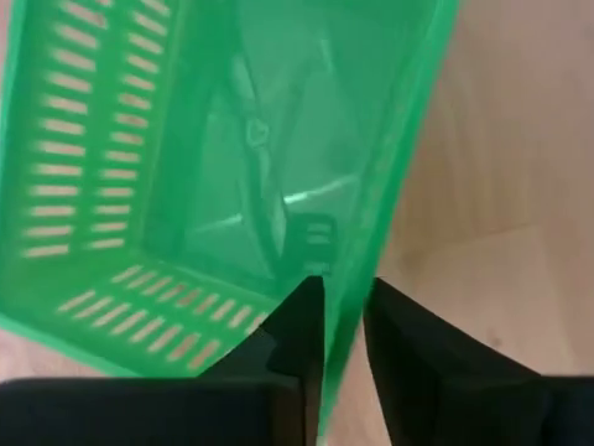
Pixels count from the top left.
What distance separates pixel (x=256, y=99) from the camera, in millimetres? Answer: 157 mm
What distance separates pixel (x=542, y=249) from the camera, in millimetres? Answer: 138 mm
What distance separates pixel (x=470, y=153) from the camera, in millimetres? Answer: 140 mm
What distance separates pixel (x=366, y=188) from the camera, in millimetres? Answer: 145 mm
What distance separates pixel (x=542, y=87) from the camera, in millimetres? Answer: 133 mm
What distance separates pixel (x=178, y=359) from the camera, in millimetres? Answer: 124 mm
